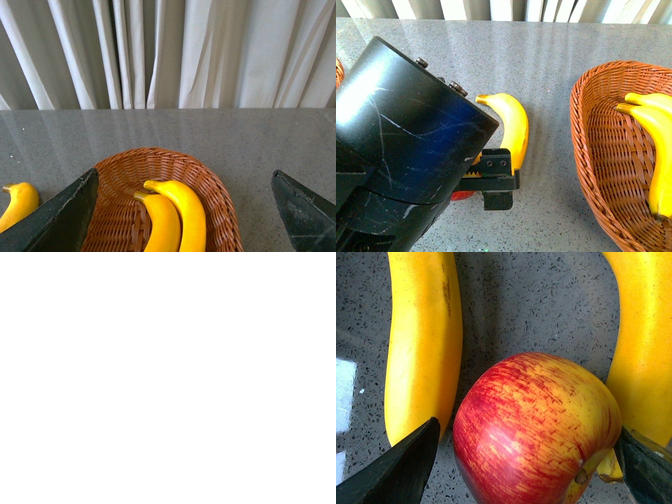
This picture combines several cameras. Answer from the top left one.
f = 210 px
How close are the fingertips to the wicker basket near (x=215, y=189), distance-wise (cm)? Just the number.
23.0
